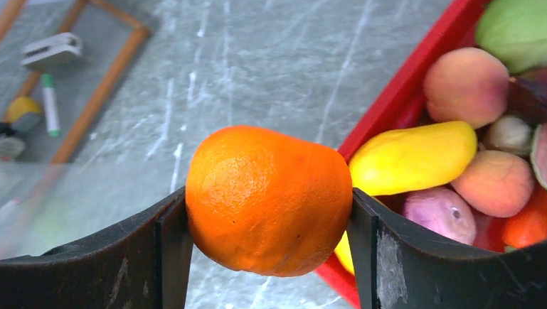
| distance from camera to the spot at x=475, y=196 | 27.7 cm |
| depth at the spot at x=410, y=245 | 7.2 cm |
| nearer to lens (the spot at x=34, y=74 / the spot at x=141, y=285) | The spot at x=141, y=285 |
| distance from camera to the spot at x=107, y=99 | 53.6 cm |
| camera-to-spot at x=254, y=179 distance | 11.0 cm |
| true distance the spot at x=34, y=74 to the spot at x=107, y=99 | 16.4 cm |
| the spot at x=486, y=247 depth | 30.2 cm |
